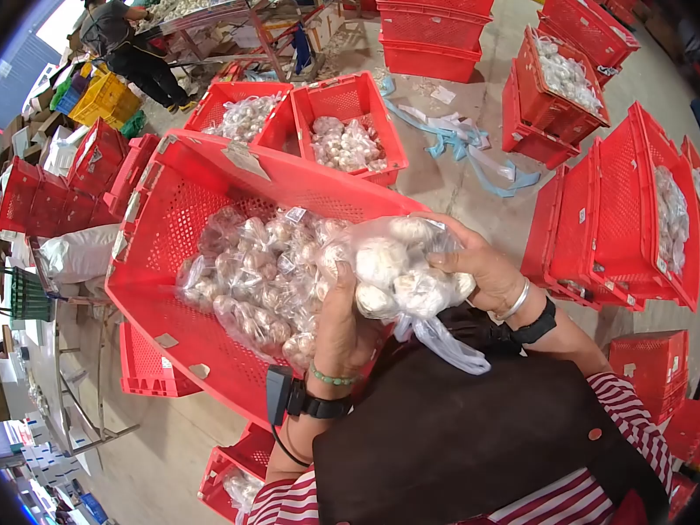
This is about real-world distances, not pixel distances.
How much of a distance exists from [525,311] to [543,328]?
34mm

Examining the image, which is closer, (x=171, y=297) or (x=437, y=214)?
(x=437, y=214)

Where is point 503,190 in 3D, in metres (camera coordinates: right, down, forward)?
(0.823, -0.392, 1.236)

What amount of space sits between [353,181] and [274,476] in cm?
44.4

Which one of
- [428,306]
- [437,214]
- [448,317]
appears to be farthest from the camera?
[448,317]

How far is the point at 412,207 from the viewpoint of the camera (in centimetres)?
38.2

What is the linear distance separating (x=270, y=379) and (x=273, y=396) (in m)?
0.020

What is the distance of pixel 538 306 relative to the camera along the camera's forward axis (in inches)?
9.68

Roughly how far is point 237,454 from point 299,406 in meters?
0.728

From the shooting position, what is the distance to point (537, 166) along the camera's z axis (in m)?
1.199

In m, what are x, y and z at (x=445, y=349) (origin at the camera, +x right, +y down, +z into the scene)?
(0.097, 0.088, 0.250)

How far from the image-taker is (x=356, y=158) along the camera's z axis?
3.969ft

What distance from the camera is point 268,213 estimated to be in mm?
739

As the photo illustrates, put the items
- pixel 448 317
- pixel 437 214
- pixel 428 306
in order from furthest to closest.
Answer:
1. pixel 448 317
2. pixel 437 214
3. pixel 428 306

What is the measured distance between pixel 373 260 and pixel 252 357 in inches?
18.22

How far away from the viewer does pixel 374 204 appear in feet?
1.372

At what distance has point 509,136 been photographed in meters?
1.159

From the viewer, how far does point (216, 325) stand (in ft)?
2.045

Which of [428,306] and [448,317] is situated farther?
[448,317]

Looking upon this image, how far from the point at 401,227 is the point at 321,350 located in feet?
0.511

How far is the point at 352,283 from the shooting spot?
268 millimetres

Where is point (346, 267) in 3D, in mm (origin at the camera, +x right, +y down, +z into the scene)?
(-3, 5, 267)
